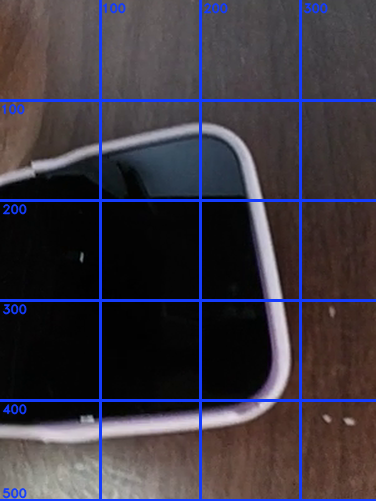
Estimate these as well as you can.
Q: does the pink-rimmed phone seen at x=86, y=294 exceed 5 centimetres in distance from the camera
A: yes
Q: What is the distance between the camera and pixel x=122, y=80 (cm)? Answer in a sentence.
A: It's roughly 13.1 centimetres from the lens.
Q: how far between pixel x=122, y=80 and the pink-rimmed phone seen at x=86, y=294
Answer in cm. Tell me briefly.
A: Looks like 7.2 centimetres.
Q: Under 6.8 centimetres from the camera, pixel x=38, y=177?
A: no
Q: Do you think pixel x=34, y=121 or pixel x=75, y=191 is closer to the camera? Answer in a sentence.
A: Pixel x=75, y=191 is closer to the camera.
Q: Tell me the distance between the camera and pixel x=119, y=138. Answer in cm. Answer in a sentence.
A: I'd say 12.6 centimetres.
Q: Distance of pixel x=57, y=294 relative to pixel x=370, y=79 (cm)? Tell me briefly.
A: Just about 11.2 centimetres.
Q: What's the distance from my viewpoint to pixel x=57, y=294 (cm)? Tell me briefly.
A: About 10.9 centimetres from the camera.
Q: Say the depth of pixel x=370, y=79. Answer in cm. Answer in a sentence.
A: It's roughly 11.5 centimetres from the lens.
